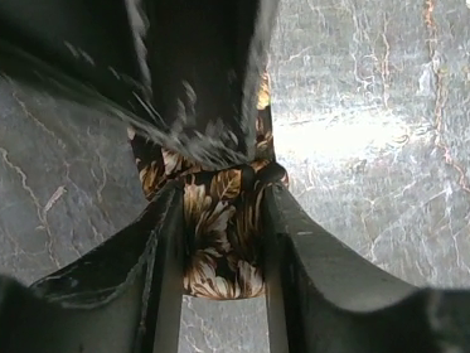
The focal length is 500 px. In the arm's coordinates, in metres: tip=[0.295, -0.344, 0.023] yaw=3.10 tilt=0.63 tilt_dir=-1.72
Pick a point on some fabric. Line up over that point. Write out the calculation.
Fabric: pixel (221, 198)
Where the gripper would land: (224, 189)
Error right in the image ≈ -0.002 m
Error up in the image ≈ 0.001 m
Image right, in the arm's axes = (cos(yaw), sin(yaw)) = (cos(3.10), sin(3.10)) = (-0.999, 0.042)
Image up, in the arm's axes = (-sin(yaw), cos(yaw)) = (-0.042, -0.999)
Move = error right * image right + error up * image up = -0.002 * (-0.999, 0.042) + 0.001 * (-0.042, -0.999) = (0.002, -0.001) m
Target = tip + move = (0.295, -0.344) + (0.002, -0.001) = (0.297, -0.345) m
Length of the move = sqrt(0.002^2 + (-0.001)^2) = 0.002 m
Lined up before moving (within 0.02 m)? 0.002 < 0.02, so yes
